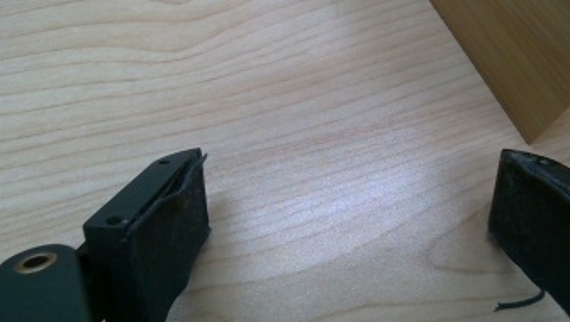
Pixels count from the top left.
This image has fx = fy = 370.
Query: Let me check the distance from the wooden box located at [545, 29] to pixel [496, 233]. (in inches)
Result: About 2.2 inches.
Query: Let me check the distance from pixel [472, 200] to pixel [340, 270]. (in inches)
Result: About 1.7 inches.
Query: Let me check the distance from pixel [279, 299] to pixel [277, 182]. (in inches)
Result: About 1.3 inches.
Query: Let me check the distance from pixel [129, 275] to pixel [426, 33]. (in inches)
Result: About 4.9 inches.
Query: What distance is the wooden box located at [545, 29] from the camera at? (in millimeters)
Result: Estimated at 90 millimeters.
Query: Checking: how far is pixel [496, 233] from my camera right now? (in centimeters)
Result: Pixel [496, 233] sits about 9.5 centimeters away.
